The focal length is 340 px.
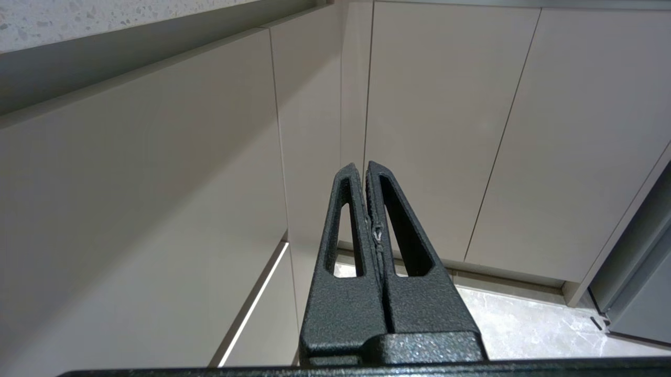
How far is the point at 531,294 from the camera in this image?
1035 mm

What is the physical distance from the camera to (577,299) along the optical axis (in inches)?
38.83

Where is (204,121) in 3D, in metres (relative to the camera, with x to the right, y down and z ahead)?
(-0.124, -0.069, 0.325)

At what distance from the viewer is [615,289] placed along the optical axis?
2.935 feet

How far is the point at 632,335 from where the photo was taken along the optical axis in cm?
91.5

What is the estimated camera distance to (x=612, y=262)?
0.930 metres

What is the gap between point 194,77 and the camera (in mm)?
300

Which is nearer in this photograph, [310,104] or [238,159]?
[238,159]

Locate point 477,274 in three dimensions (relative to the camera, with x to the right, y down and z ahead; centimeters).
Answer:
(46.4, 26.4, 110.3)

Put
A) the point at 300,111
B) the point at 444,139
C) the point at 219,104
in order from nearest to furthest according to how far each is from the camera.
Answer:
1. the point at 219,104
2. the point at 300,111
3. the point at 444,139

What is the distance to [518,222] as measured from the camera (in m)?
0.896

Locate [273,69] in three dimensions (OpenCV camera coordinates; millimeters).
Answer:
(-80, -162, 445)

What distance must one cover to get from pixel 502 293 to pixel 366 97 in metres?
0.733

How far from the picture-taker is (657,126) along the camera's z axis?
0.681 metres

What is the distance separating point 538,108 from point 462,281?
0.594 m

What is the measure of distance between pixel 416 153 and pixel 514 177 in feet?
0.796

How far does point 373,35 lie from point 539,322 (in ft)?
2.958

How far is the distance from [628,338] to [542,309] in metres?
0.217

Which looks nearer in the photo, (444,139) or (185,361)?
(185,361)

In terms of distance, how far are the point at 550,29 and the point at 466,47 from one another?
150 mm

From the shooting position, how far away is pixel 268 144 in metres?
0.470

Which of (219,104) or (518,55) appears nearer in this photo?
(219,104)

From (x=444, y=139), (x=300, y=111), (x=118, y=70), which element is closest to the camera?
(x=118, y=70)
